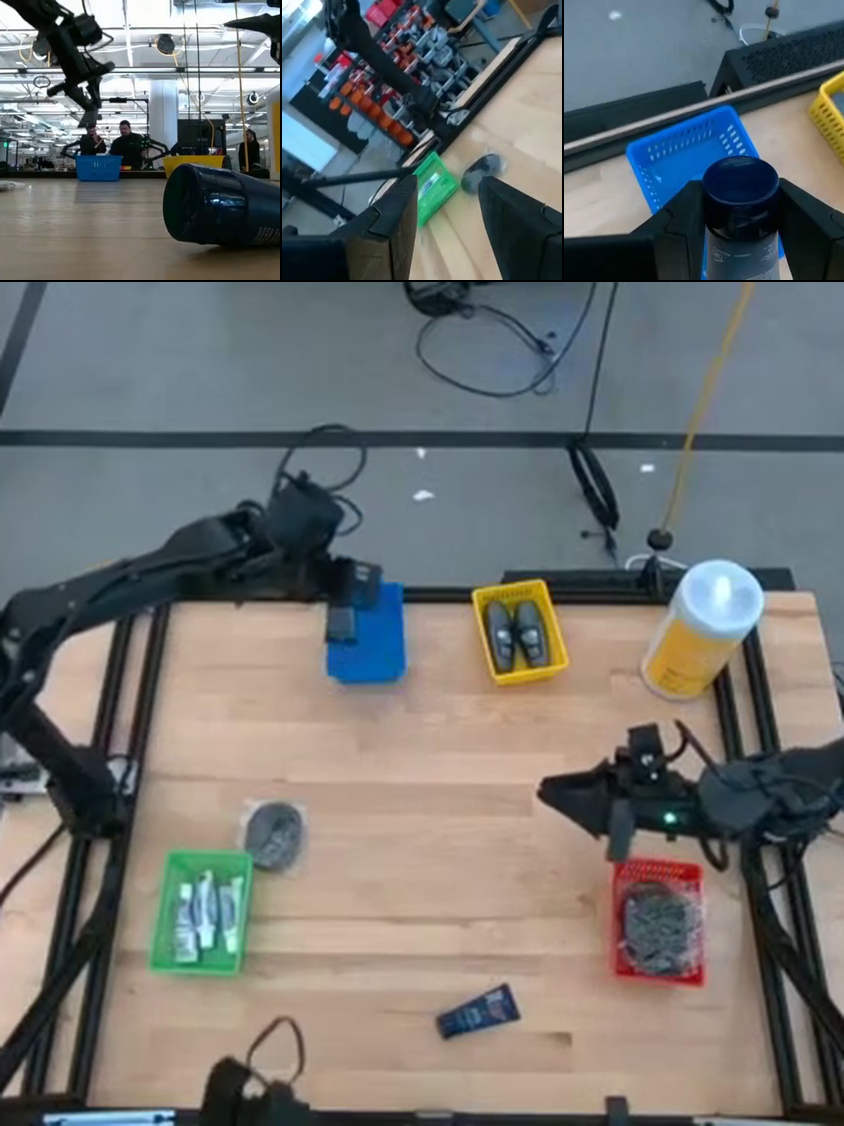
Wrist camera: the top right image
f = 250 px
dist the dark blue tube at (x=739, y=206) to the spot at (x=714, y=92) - 84 centimetres
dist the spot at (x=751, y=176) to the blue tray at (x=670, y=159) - 20 centimetres
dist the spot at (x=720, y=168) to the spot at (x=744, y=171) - 1 centimetre
